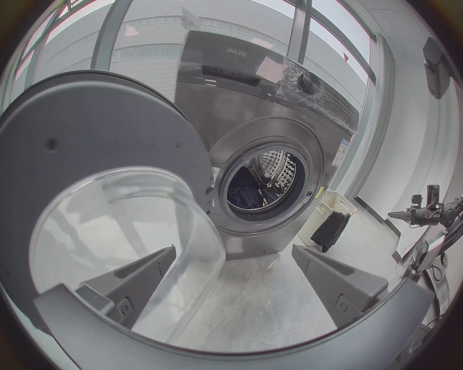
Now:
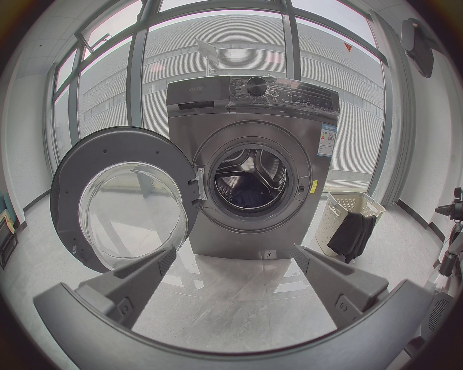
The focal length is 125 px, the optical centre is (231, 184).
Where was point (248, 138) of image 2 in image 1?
[283, 138]
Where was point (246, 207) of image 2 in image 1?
[249, 208]
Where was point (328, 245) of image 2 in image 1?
[311, 238]
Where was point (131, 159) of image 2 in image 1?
[125, 163]
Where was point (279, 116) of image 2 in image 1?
[317, 122]
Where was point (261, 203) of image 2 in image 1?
[260, 202]
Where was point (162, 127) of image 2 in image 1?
hidden
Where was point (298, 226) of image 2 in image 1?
[296, 225]
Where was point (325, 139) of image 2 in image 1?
[340, 152]
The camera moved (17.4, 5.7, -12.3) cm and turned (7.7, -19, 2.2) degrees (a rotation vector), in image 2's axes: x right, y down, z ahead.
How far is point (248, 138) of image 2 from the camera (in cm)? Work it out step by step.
Same point in image 1: (283, 138)
Lens distortion: small
Without the rotation = (283, 138) rotated by (-7.7, 19, -2.2) degrees = (336, 145)
Shift in x = 336 - 248 = 88 px
Pixels from centre = 336 - 231 = 105 px
Depth = (focal length * move right - pixels from centre * move ahead) / shift = (125 * 17.4 - 105 * (-12.3)) / 88 = (2175 - (-1291.5)) / 88 = 3466.5 / 88 = 39.4 cm
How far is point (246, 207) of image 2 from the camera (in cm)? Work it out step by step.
Same point in image 1: (249, 208)
Lens distortion: small
Without the rotation = (249, 208) rotated by (-7.7, 19, -2.2) degrees = (298, 228)
Shift in x = 298 - 246 = 52 px
Pixels from centre = 298 - 231 = 67 px
Depth = (focal length * move right - pixels from centre * move ahead) / shift = (125 * 17.4 - 67 * (-12.3)) / 52 = (2175 - (-824.1)) / 52 = 2999.1 / 52 = 57.7 cm
